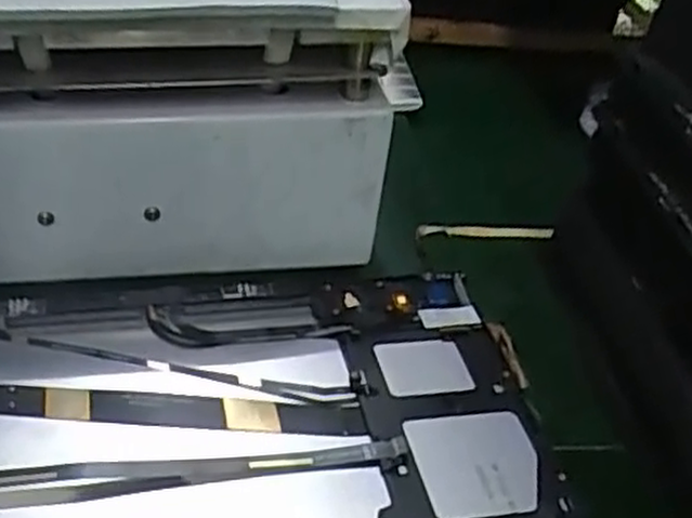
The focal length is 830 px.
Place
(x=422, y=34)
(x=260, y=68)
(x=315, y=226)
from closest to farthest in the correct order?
(x=260, y=68), (x=315, y=226), (x=422, y=34)

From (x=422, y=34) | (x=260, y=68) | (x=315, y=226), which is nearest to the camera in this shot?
(x=260, y=68)

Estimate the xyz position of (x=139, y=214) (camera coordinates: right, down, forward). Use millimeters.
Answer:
(-95, -20, 372)

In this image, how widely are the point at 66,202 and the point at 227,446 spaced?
0.500ft

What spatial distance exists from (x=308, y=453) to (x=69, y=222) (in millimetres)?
169

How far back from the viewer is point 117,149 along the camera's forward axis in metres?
0.348

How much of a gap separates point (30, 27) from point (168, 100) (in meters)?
0.064

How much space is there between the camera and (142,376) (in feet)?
0.929

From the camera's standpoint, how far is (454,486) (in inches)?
10.46

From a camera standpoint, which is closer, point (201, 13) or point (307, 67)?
point (201, 13)

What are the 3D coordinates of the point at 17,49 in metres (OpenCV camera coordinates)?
(-0.129, -0.083, 0.317)

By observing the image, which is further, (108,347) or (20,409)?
(108,347)

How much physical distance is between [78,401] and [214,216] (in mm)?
132

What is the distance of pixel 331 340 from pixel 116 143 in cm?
12.7

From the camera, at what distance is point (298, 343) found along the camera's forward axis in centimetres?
31.2

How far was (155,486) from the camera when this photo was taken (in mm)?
253

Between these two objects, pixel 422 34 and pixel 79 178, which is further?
pixel 422 34

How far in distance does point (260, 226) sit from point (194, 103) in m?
0.068

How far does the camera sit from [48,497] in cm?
24.8

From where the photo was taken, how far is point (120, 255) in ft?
1.252

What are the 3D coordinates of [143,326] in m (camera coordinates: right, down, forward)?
(-0.076, 0.025, 0.304)

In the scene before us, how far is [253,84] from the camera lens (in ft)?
1.158

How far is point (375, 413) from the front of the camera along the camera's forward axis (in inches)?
11.22
